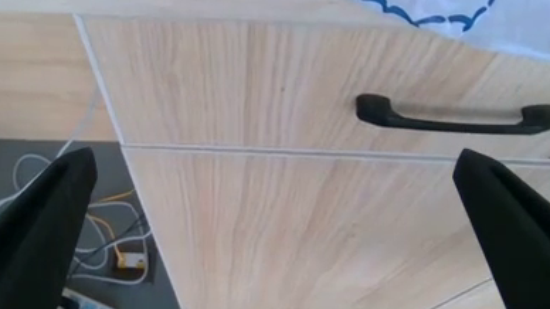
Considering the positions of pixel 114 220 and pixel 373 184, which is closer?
pixel 373 184

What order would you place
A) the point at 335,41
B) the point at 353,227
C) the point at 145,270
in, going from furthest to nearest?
the point at 145,270
the point at 353,227
the point at 335,41

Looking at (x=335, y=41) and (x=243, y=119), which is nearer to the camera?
(x=335, y=41)

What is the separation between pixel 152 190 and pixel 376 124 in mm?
206

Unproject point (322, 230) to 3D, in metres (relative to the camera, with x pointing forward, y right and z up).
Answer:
(0.487, 0.048, -0.079)

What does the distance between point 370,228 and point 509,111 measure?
8.39 inches

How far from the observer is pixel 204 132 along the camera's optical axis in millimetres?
327

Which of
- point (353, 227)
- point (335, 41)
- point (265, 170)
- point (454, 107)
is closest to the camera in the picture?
point (335, 41)

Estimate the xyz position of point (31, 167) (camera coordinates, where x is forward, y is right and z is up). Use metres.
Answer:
(1.080, -0.580, -0.032)

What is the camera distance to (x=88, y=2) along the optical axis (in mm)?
225

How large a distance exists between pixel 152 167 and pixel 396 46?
0.679 feet

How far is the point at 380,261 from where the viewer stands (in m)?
0.58

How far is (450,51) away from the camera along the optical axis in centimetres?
26.3

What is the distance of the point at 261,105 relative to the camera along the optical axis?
0.30 m

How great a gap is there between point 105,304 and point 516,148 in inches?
34.33

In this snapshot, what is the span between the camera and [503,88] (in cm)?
29.2

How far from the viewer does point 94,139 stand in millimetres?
1125

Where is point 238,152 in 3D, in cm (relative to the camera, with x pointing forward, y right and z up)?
(34.9, -2.7, 0.1)

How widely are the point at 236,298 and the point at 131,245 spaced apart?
0.38 m

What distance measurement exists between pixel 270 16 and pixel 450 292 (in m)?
0.61

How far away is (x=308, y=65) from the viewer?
0.886 ft

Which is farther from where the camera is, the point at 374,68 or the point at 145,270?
the point at 145,270

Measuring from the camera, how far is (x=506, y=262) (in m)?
0.11
